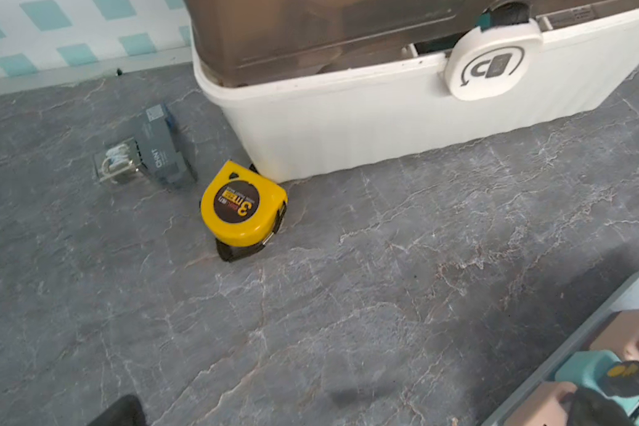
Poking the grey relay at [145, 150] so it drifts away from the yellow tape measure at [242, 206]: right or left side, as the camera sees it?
right
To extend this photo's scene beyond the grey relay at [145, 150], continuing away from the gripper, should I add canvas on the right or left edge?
left
